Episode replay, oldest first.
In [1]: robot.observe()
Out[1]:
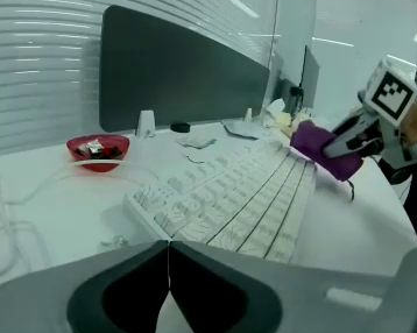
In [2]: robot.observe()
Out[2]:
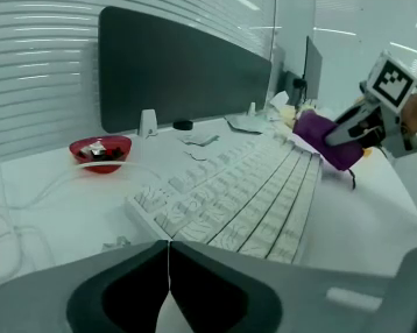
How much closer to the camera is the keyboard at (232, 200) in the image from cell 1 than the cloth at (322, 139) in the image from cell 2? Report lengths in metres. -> 0.158 m.
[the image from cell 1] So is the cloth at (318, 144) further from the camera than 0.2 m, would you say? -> Yes.
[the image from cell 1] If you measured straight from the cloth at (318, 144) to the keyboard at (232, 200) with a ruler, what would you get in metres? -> 0.252 m.
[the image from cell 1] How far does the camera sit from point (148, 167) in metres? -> 0.262 m.
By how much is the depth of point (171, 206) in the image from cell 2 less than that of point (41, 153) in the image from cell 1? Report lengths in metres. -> 0.078 m.
